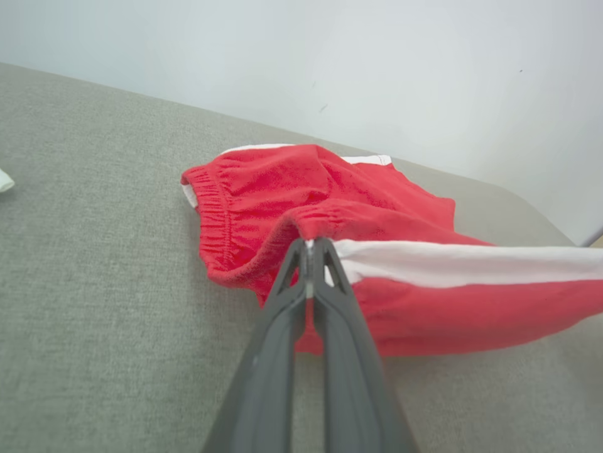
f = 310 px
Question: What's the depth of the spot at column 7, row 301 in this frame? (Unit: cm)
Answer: 14.3cm.

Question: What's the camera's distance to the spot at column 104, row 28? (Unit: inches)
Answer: 17.6in.

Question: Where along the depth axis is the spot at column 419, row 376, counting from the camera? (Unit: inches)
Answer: 7.8in.

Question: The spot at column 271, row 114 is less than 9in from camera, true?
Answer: No.

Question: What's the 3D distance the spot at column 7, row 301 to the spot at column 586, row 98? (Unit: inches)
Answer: 42.0in.

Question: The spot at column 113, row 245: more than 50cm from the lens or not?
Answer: No.

